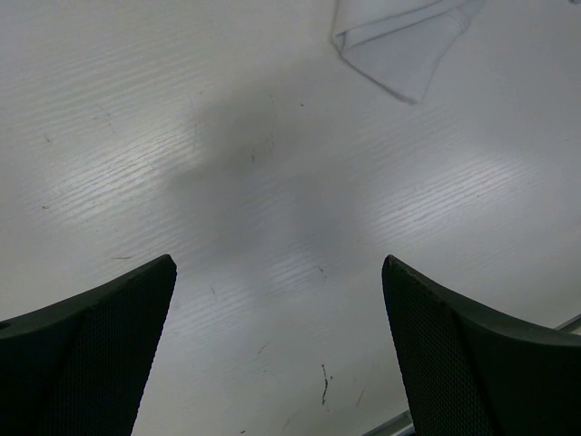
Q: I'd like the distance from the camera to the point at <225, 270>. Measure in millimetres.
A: 264 mm
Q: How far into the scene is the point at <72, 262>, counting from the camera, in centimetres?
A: 24.0 cm
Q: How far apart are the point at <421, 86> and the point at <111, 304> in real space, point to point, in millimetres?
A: 255 mm
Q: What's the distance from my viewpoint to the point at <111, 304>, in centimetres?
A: 9.6 cm
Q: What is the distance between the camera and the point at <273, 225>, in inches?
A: 10.4 in
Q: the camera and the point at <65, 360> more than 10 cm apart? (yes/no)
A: No
